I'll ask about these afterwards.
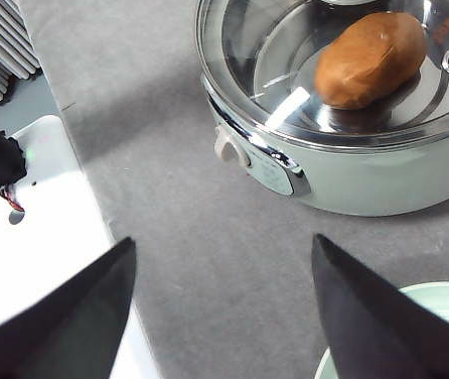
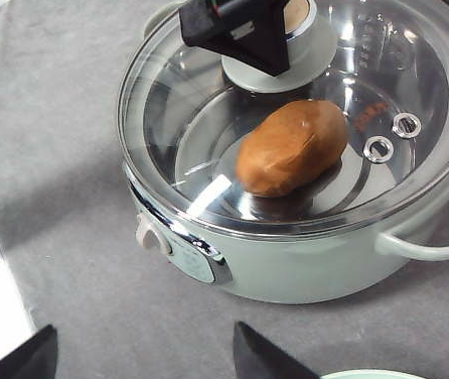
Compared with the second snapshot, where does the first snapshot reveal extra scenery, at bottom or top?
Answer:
bottom
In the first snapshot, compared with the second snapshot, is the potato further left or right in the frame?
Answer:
right
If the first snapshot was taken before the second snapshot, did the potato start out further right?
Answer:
yes
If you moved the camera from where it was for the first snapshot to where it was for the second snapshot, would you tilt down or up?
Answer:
up
